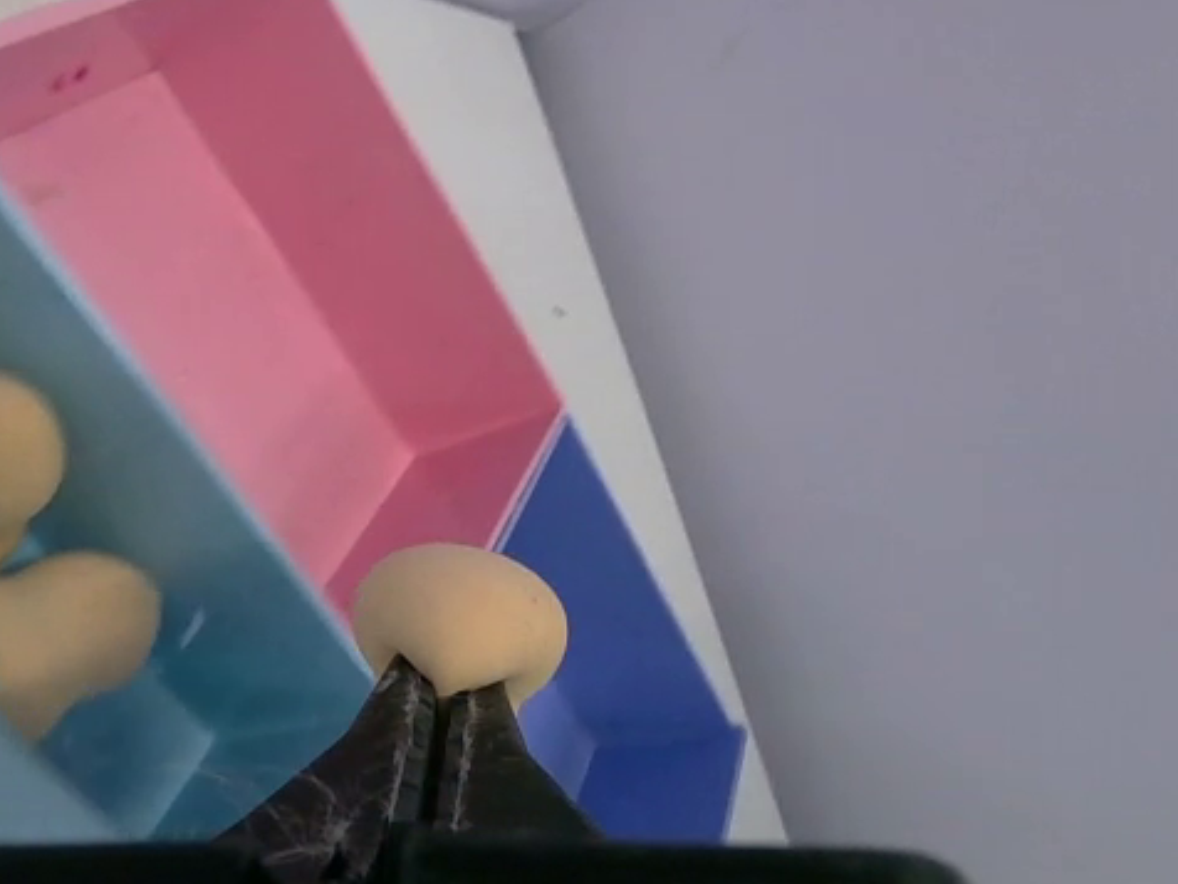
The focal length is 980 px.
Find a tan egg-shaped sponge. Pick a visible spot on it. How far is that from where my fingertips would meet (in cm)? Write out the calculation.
Where the fingertips would meet: at (447, 690), depth ~ 14.9 cm
Tan egg-shaped sponge: at (473, 620), depth ~ 13.7 cm
Forward = object depth - fingertip depth = 13.7 - 14.9 = -1.2 cm
Right of the fingertips ~ 0.4 cm
Down from the fingertips ~ -1.1 cm
Distance = sqrt(forward**2 + right**2 + down**2) = sqrt((-1.2)**2 + 0.4**2 + (-1.1)**2) = 1.7 cm
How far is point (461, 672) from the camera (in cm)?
13.4
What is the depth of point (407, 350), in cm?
34.9
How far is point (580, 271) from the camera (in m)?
0.56
